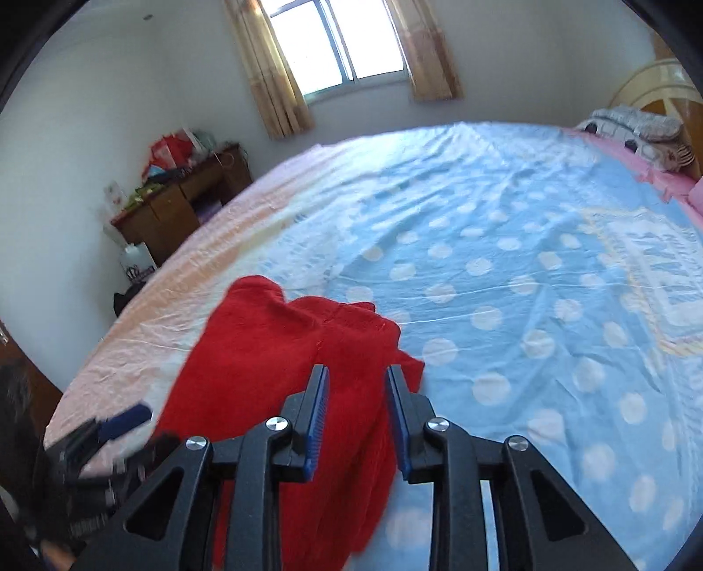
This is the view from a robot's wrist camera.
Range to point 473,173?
45.8 centimetres
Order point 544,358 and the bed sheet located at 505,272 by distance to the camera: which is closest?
point 544,358
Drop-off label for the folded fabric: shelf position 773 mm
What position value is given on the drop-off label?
773 mm
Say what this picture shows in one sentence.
A two-jawed gripper is held near a red piece of fabric on a bed with a blue, white-dotted sheet.
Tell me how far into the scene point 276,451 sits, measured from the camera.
6.8 centimetres
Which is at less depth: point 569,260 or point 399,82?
point 569,260
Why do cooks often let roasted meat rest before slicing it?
Resting helps the meat keep more of its juices when it is cut.
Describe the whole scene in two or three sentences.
This is a bedroom with pale walls, a bright window with light brown curtains, and a cluttered wooden desk in the corner. A large bed with a mostly blue dotted sheet fills much of the view, with a red piece of fabric lying on it. Dark gripper jaws reach in from the bottom of the picture, and another similar dark device is partly visible at the lower left.
